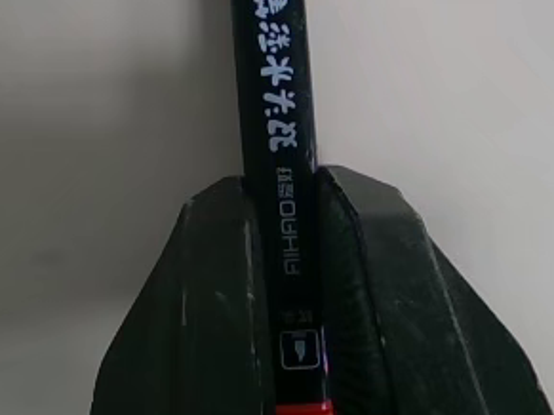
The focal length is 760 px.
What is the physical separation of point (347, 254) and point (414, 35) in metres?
0.038

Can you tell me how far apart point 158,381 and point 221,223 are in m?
0.021

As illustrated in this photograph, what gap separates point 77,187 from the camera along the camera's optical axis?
0.330ft

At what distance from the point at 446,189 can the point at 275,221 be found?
0.086ft

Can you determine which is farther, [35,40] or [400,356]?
[35,40]

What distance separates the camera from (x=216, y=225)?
80 millimetres

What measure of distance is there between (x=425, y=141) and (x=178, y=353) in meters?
0.051

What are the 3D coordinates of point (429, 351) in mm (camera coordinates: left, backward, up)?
(-13, -67, -12)

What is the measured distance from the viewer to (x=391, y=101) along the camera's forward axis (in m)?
0.101

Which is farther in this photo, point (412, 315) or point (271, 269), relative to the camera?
point (271, 269)

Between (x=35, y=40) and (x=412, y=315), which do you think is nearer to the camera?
(x=412, y=315)

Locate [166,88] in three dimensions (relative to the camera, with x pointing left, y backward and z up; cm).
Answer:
(1.5, -10.0, 1.6)

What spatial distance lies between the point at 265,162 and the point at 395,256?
2.4cm

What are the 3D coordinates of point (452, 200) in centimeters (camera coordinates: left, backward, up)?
(-2.4, -10.5, 0.1)

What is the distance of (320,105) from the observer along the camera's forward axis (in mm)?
100

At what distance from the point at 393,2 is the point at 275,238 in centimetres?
3.5

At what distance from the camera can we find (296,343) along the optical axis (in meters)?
0.099

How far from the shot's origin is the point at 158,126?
0.101 meters

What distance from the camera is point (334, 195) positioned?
0.087 m

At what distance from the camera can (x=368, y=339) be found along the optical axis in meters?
0.068

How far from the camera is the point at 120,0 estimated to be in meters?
0.097
